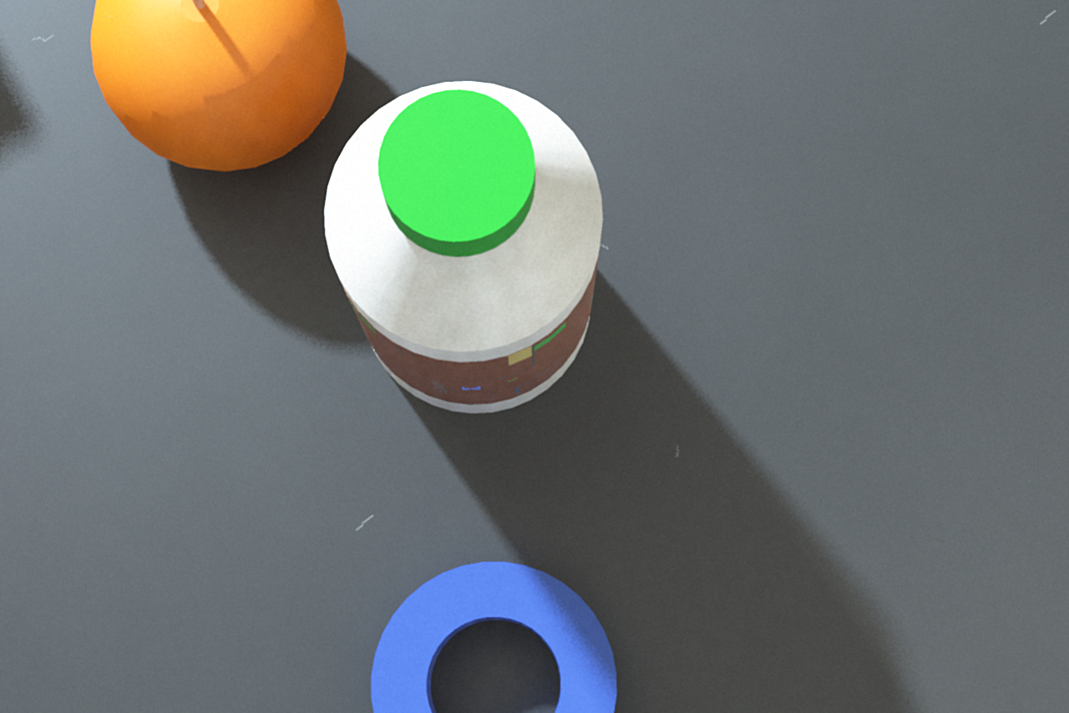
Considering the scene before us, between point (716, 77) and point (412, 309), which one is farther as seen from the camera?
point (716, 77)

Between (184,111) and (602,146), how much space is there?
11.0 cm

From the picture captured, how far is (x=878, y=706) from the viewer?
46.9 cm

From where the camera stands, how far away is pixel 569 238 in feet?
1.278

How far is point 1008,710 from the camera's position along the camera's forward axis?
469 mm

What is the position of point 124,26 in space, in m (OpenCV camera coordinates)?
(-0.096, -0.077, 0.445)

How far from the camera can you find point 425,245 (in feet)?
1.208

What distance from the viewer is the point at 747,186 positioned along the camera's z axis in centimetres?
49.2

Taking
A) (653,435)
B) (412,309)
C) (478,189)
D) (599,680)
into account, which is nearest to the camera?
(478,189)

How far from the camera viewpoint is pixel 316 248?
1.605ft

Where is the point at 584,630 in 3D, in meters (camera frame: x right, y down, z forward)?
(0.012, 0.065, 0.453)

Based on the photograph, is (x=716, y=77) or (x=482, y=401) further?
(x=716, y=77)

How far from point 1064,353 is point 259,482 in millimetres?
206

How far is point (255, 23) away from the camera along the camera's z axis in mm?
442

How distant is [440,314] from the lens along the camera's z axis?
1.271 feet

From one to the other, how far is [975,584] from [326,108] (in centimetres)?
19.9

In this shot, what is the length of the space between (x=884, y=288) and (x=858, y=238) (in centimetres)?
1.5
